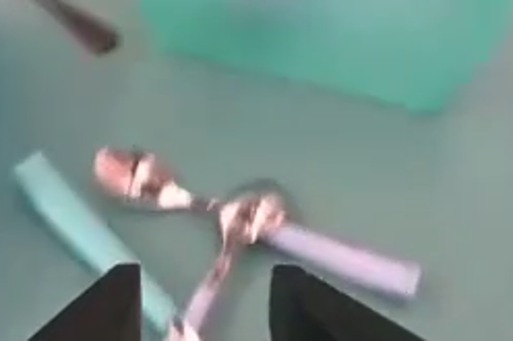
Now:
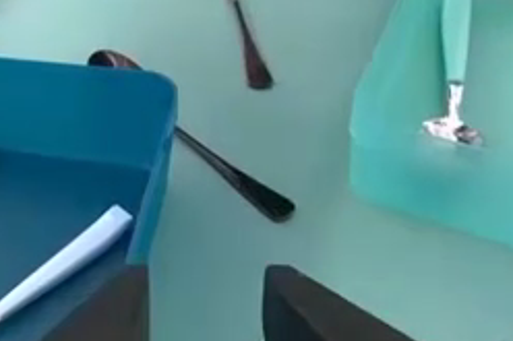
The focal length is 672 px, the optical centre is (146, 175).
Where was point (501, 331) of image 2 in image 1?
[263, 166]
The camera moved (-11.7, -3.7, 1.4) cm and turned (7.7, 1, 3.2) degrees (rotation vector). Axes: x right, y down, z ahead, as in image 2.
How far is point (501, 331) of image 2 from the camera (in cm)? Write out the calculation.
Same point in image 1: (263, 166)
Lens distortion: small
With the camera's turn undone = (263, 166) rotated by (-7.7, -1, -3.2) degrees = (254, 250)
Shift in x = 254 - 501 = -247 px
Pixels from centre = 254 - 146 = 108 px
Depth = (focal length * move right - pixels from centre * move ahead) / shift = (672 * (-11.7) - 108 * 1.4) / (-247) = (-7862.4 - 151.2) / (-247) = -8013.6 / (-247) = 32.4 cm
